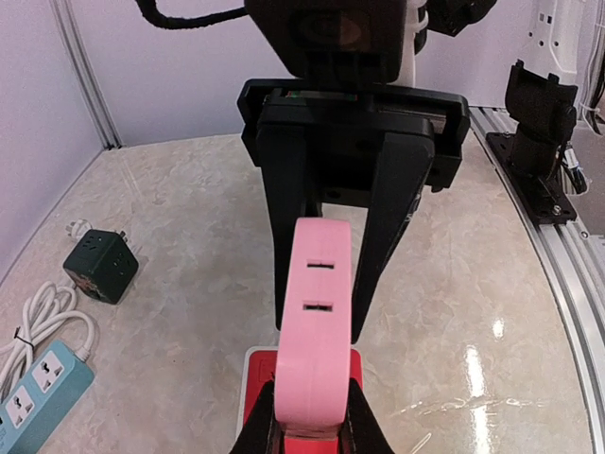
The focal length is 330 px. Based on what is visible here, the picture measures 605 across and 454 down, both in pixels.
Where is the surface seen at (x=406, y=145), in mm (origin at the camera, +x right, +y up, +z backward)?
(37, 30, -114)

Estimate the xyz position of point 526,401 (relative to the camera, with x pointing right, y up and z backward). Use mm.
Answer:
(174, -136, -196)

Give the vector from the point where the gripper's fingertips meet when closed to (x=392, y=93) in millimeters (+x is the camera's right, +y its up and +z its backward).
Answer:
(35, 105, -30)

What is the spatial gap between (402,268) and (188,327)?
209 millimetres

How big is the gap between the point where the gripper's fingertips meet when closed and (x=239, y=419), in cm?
16.3

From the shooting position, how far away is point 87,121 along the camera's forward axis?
58.5 centimetres

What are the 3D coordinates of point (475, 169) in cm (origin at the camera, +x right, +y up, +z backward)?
(23.4, 7.9, -41.1)

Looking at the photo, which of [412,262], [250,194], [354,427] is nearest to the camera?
[354,427]

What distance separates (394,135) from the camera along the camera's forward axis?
0.12m

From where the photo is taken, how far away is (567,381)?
0.644ft

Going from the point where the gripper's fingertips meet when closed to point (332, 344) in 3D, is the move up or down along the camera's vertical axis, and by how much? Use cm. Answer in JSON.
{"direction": "up", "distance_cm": 2.4}

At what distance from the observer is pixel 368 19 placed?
0.06 metres

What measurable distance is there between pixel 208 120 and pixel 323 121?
0.57m

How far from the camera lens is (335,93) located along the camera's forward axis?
0.13m

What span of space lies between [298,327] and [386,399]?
0.19 m

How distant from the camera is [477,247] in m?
0.32

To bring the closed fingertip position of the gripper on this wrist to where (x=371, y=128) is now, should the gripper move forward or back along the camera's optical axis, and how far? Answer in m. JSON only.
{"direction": "forward", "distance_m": 0.024}

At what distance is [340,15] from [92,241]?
34.0 centimetres

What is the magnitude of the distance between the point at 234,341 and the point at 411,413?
0.16 meters

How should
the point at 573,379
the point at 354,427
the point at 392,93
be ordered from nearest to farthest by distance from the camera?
the point at 354,427
the point at 392,93
the point at 573,379

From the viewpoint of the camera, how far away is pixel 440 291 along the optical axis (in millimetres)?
285

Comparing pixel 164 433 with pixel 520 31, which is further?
pixel 520 31

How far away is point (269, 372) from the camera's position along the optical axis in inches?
6.28

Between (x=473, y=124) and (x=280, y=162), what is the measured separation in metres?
0.51

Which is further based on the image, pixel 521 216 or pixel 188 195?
pixel 188 195

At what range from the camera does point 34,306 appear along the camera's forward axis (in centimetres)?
27.3

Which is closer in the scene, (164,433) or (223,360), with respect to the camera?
(164,433)
